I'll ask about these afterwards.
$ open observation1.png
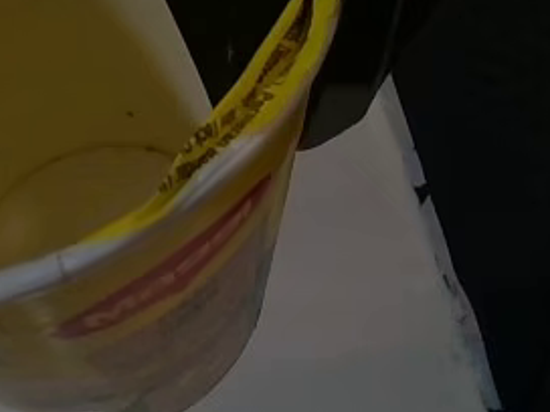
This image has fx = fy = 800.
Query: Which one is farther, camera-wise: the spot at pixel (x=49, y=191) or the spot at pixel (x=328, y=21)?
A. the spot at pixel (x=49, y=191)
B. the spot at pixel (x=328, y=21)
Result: A. the spot at pixel (x=49, y=191)
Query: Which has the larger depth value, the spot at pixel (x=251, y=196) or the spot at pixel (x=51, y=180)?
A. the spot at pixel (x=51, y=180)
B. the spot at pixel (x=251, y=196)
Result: A. the spot at pixel (x=51, y=180)
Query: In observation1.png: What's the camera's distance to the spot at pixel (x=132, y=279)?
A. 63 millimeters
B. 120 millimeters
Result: A. 63 millimeters
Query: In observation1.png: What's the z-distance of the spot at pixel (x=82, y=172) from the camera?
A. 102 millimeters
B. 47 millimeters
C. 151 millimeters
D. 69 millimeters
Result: C. 151 millimeters
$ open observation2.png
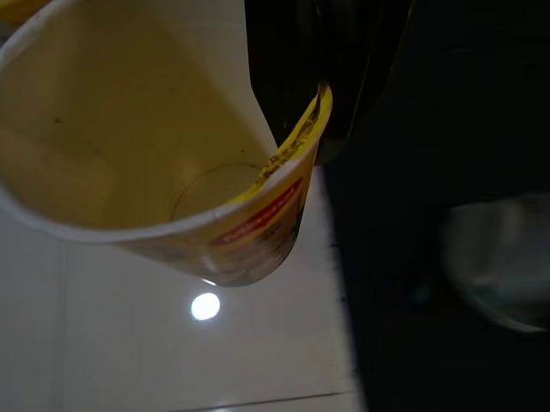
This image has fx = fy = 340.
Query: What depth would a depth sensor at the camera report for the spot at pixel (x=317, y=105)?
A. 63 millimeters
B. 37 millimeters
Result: A. 63 millimeters
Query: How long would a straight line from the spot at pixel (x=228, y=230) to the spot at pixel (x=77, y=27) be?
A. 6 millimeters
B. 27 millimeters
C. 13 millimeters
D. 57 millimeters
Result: D. 57 millimeters
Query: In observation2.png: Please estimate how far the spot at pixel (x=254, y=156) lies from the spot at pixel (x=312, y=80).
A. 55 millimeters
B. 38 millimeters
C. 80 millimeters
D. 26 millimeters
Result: C. 80 millimeters
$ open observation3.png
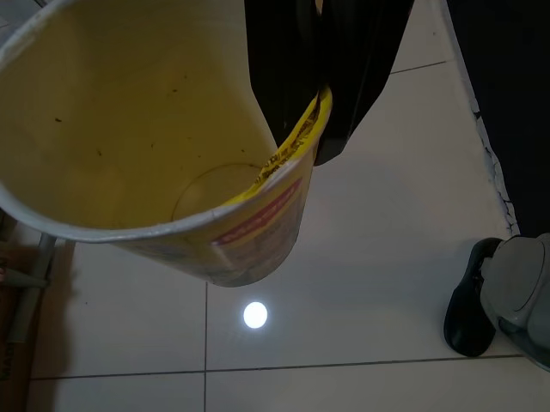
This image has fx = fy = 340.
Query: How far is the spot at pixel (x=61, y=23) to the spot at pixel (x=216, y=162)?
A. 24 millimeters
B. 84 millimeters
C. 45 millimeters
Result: B. 84 millimeters
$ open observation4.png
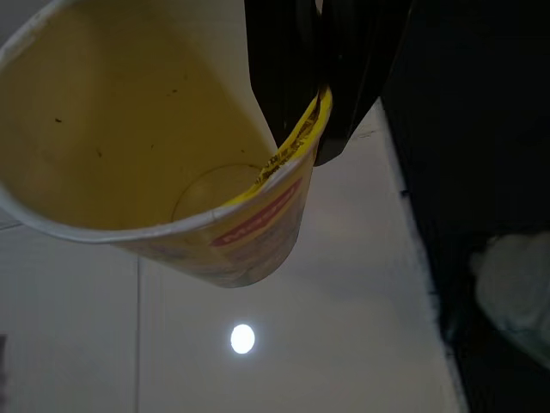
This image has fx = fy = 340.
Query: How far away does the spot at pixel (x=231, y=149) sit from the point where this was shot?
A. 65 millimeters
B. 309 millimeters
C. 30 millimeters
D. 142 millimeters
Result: D. 142 millimeters
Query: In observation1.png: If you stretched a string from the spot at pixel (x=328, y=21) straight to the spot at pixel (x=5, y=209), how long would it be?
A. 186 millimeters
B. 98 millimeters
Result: B. 98 millimeters
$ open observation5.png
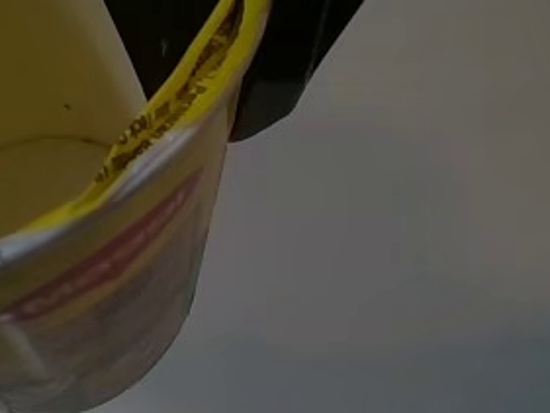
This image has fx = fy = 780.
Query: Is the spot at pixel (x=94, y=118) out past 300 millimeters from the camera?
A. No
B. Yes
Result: A. No
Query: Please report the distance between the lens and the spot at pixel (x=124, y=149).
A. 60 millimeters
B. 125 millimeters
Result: A. 60 millimeters
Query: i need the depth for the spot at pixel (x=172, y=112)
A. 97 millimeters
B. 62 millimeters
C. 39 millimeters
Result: B. 62 millimeters
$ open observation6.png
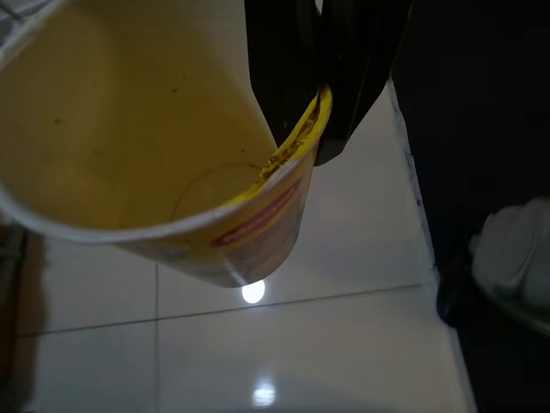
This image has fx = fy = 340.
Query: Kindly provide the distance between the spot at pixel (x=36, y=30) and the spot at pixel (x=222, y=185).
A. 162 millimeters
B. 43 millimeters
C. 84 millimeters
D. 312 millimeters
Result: C. 84 millimeters
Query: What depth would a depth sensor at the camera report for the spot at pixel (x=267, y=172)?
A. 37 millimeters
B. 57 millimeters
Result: B. 57 millimeters
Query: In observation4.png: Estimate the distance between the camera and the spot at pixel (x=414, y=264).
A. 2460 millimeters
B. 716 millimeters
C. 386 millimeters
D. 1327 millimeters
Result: C. 386 millimeters
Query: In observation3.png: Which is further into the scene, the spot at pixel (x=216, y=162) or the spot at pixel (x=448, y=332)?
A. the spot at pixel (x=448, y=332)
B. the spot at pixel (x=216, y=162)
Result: A. the spot at pixel (x=448, y=332)
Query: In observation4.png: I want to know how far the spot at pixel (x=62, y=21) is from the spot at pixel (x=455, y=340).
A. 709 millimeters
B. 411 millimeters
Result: B. 411 millimeters
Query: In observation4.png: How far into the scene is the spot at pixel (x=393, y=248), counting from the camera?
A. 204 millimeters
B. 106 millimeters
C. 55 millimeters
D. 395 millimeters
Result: D. 395 millimeters
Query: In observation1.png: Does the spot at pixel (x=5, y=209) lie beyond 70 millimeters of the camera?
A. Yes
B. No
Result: A. Yes
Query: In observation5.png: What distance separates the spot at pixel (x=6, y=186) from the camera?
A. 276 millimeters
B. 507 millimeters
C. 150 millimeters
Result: C. 150 millimeters
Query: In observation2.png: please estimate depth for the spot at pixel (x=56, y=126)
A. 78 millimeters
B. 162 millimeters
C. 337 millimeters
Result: A. 78 millimeters
